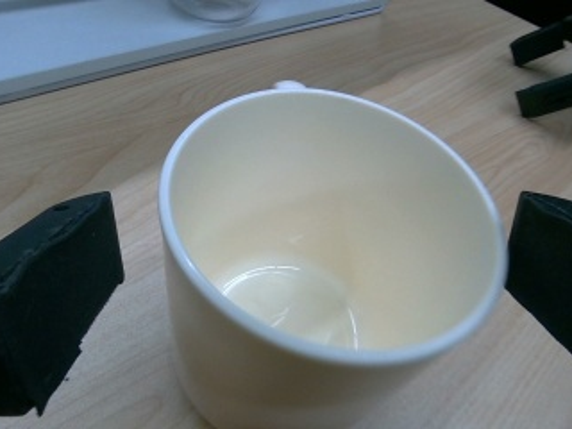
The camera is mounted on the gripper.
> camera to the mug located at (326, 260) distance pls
Maybe 156 millimetres.
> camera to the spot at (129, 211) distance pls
Maybe 188 millimetres.
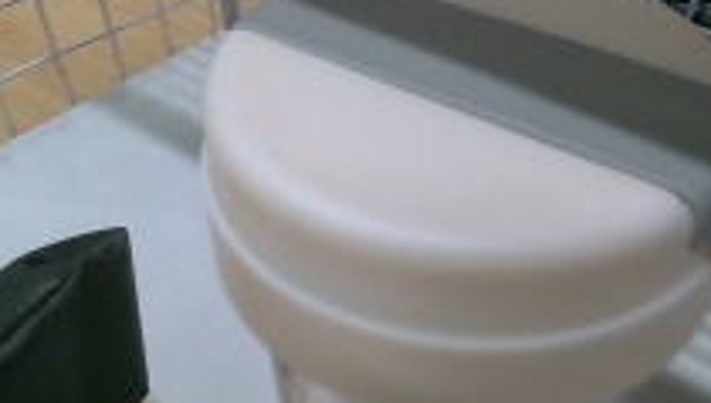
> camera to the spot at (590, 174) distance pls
Maybe 85 millimetres.
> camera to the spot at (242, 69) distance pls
Maybe 105 millimetres.
